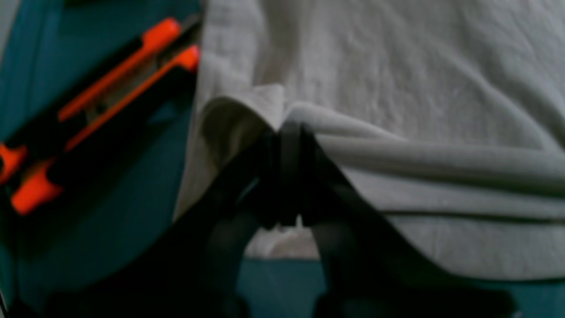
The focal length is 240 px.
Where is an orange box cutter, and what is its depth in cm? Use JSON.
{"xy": [54, 149], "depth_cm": 12.1}
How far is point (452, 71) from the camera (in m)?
0.160
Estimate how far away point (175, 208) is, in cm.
14.0
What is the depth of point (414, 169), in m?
0.146
